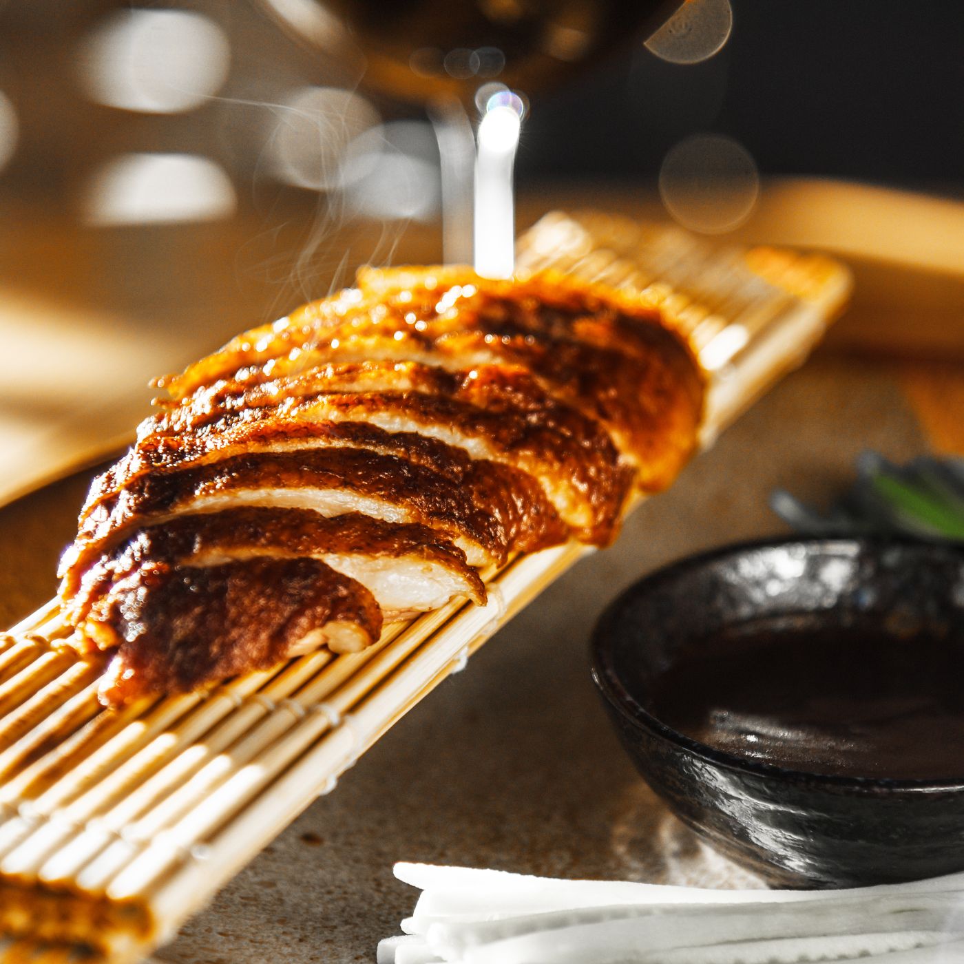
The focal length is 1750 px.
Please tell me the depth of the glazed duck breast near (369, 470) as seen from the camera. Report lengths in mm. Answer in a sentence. The glazed duck breast near (369, 470) lies at roughly 333 mm from the camera.
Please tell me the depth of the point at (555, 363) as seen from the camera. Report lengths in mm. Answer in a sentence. The point at (555, 363) lies at roughly 368 mm from the camera.
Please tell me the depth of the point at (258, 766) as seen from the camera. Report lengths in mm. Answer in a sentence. The point at (258, 766) lies at roughly 307 mm from the camera.
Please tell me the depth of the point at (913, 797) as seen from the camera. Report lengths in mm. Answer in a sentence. The point at (913, 797) lies at roughly 309 mm from the camera.
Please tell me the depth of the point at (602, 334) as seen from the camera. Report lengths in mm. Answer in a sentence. The point at (602, 334) lies at roughly 381 mm from the camera.
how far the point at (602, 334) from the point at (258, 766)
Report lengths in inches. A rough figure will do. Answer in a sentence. In the real scene, the point at (602, 334) and the point at (258, 766) are separated by 5 in, point to point.
